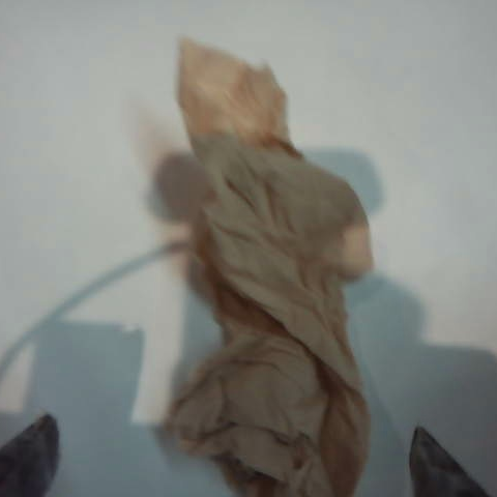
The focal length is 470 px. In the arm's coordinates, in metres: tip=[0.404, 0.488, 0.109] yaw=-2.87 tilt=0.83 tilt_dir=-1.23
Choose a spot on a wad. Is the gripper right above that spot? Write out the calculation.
Wad: at (271, 310)
Going straight down, the gripper lands at: (254, 418)
Offset right in the picture ≈ 0.003 m
Offset up in the picture ≈ 0.030 m
Picture right, in the arm's axes = (cos(yaw), sin(yaw)) = (cos(-2.87), sin(-2.87)) = (-0.963, -0.268)
Picture up, in the arm's axes = (-sin(yaw), cos(yaw)) = (0.268, -0.963)
Move = offset right × picture right + offset up × picture up = 0.003 × (-0.963, -0.268) + 0.030 × (0.268, -0.963) = (0.005, -0.030) m
New position = tip + move = (0.404, 0.488) + (0.005, -0.030) = (0.409, 0.458) m
Length of the move = √(0.005² + (-0.030)²) = 0.030 m
Lined up (within 0.02 m)? 0.030 ≥ 0.02, so no
